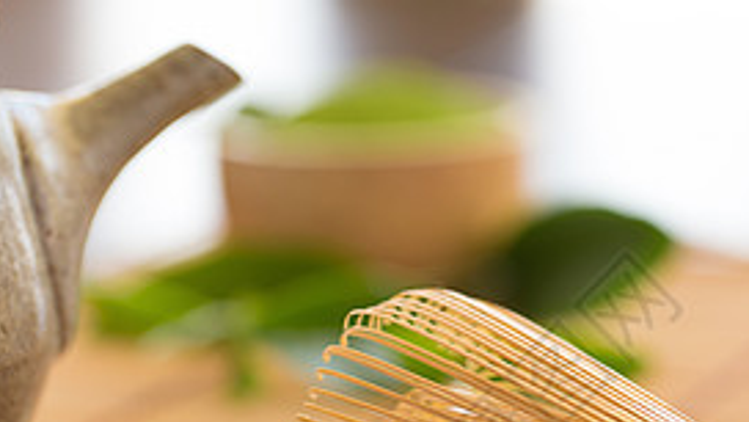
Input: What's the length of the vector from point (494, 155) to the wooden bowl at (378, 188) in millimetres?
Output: approximately 29 mm
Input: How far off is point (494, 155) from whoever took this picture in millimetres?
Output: approximately 687 mm
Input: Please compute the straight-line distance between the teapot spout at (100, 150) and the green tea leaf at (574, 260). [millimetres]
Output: approximately 195 mm
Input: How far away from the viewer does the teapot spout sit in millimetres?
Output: approximately 481 mm
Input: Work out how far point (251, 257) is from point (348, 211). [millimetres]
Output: approximately 24 mm
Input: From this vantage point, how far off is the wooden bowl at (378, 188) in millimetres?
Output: approximately 676 mm
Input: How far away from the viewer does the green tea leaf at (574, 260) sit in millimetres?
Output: approximately 660 mm
